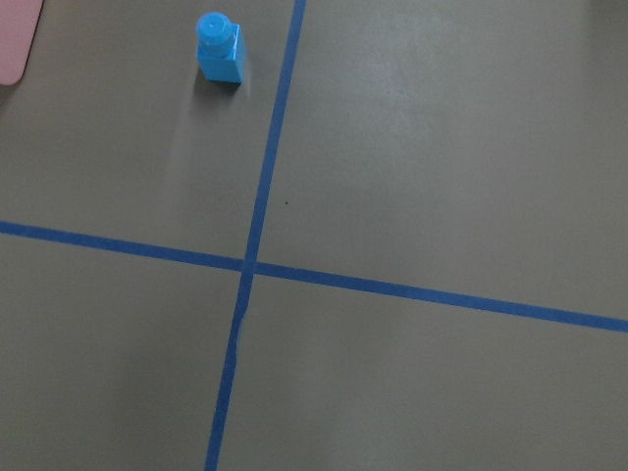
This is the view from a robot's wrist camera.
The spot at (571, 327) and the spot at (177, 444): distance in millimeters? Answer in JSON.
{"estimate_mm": 324}
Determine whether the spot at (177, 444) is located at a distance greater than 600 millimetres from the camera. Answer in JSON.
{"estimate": false}
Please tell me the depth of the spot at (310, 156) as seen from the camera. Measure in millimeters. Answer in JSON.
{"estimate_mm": 380}
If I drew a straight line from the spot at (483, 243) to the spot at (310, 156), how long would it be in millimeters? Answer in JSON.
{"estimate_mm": 160}
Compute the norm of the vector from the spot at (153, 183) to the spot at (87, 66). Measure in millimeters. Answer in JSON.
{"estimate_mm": 120}
